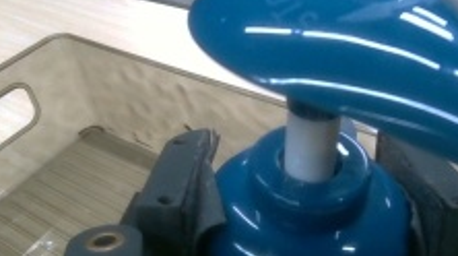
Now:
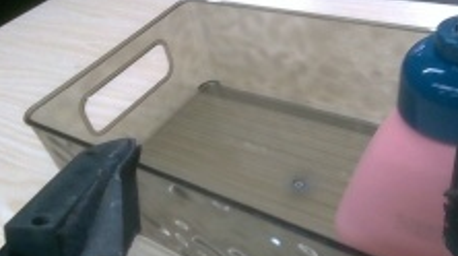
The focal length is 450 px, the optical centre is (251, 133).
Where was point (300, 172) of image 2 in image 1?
out of view
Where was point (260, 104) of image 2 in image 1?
[145, 162]
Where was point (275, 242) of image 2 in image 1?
out of view
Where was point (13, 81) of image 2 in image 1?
out of view
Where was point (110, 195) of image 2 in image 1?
on the gripper
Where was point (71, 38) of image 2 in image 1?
out of view
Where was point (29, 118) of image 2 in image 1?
out of view
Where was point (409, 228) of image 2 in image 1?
out of view
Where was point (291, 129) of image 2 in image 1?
hidden
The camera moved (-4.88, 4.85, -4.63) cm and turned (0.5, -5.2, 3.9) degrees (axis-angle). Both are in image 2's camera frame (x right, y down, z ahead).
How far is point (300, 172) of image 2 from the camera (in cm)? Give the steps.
Match in image 1: out of view, so can't triangulate
Depth by eye ≈ 28.9 cm
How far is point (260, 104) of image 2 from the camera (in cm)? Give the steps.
Match in image 1: (145, 162)
Lens distortion: small
Without the rotation = (145, 162) rotated by (-0.5, 5.2, -3.9) degrees = (190, 171)
Shift in x = 190 − 260 = -70 px
Pixels from centre = 190 − 251 = -61 px
Depth = (focal length × move right − pixels from centre × move ahead) / shift = (450 × (-4.88) − (-61) × (-4.63)) / (-70) = (-2196 − 282.43) / (-70) = -2478.43 / (-70) = 35.4 cm
